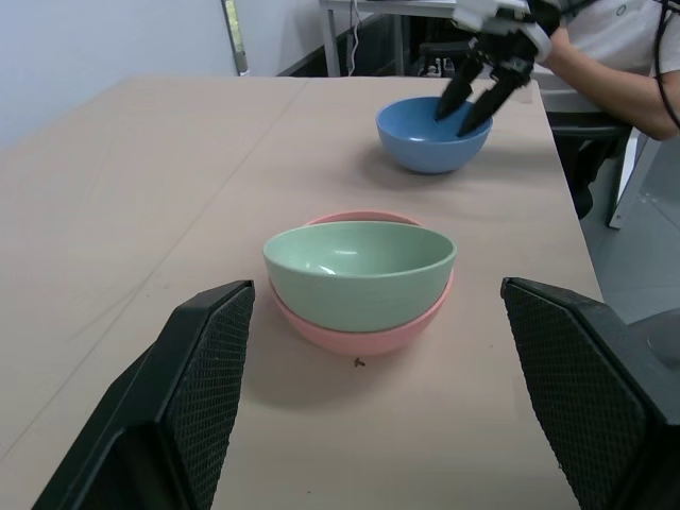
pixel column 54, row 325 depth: 349 mm
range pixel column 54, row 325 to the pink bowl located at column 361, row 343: 266 mm
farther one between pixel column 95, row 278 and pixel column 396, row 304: Pixel column 95, row 278
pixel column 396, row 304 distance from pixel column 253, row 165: 357 mm
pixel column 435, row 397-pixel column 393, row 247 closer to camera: Pixel column 435, row 397
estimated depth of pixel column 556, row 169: 477 mm
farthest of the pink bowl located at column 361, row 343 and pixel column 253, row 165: Pixel column 253, row 165
